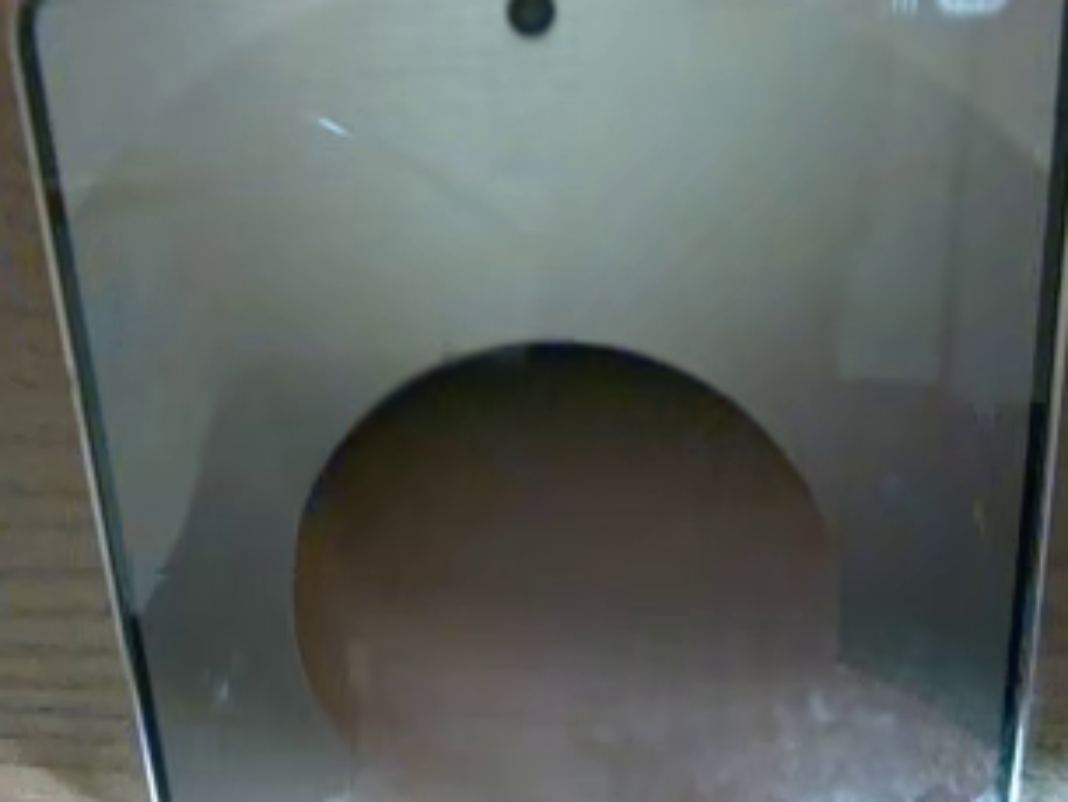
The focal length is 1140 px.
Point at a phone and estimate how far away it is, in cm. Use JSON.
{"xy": [558, 215], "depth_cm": 9.1}
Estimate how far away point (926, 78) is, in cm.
8.7
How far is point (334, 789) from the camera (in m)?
0.109
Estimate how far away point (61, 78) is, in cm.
9.0
